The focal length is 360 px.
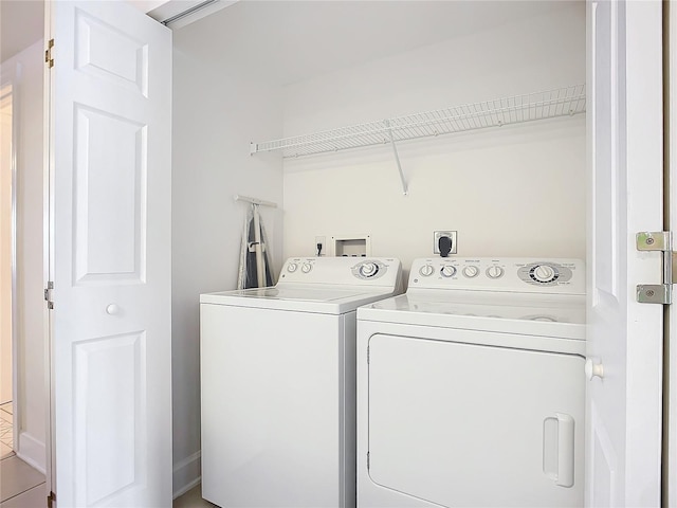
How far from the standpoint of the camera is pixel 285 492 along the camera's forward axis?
150 cm

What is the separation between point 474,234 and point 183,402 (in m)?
1.84

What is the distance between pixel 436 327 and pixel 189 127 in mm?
1662

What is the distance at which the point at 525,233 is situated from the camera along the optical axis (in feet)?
6.27

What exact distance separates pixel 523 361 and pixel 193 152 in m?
1.85

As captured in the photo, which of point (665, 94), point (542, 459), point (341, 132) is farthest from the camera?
point (341, 132)

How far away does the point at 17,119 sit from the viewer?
233cm

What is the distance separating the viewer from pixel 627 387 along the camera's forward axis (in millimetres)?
560

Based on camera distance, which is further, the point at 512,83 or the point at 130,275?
the point at 512,83

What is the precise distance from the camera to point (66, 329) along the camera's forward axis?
1.25 metres

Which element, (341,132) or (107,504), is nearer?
(107,504)

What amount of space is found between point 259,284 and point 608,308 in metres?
1.95

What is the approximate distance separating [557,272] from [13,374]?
317 centimetres

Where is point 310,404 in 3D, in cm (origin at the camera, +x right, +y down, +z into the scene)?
(-11, 60, 143)

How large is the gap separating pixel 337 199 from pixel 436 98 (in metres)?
0.86

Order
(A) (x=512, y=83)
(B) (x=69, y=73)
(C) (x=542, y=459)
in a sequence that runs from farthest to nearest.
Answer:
(A) (x=512, y=83) → (B) (x=69, y=73) → (C) (x=542, y=459)

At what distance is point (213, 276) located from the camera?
2098 millimetres

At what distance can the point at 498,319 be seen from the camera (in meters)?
1.13

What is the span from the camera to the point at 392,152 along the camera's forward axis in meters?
2.27

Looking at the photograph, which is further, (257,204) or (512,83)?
(257,204)

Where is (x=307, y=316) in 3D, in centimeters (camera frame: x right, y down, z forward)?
(-13, 25, 144)

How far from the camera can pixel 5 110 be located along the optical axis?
2.73 metres

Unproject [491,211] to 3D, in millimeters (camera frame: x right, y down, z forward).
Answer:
(847, -237, 1996)
